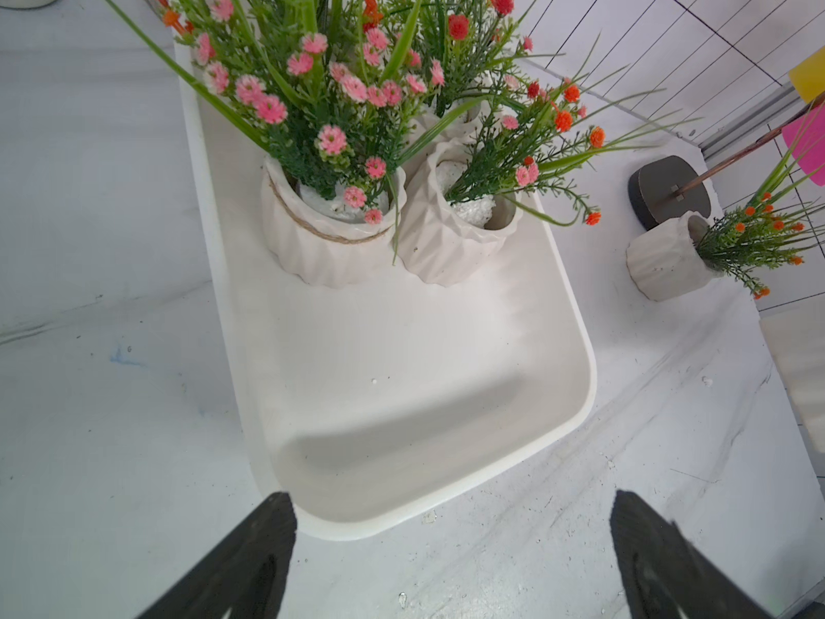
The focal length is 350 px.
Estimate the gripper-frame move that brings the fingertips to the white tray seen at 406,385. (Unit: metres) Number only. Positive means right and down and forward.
-0.032, 0.087, 0.160
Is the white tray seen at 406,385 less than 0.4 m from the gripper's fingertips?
Yes
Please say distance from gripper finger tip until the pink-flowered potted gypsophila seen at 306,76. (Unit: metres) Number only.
0.156
